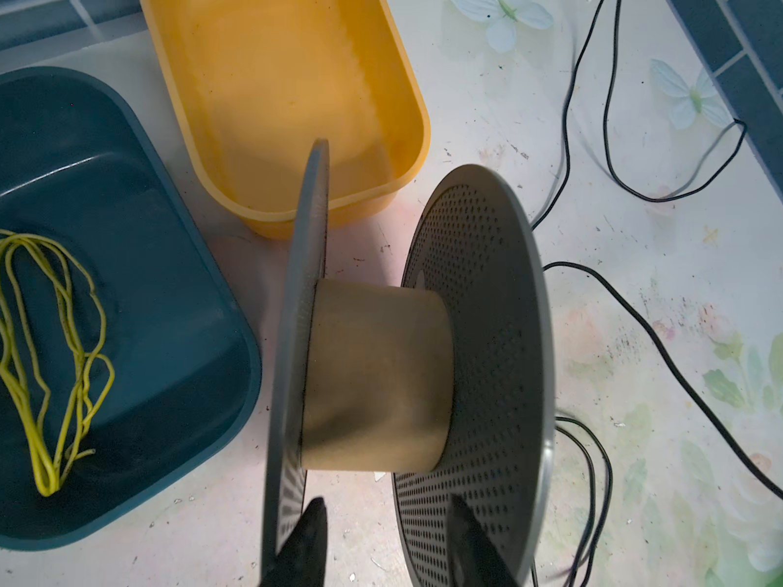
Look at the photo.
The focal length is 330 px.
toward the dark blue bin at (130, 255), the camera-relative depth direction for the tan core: farther
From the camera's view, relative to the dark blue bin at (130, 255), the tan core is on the right.
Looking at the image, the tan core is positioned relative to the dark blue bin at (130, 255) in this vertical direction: down.
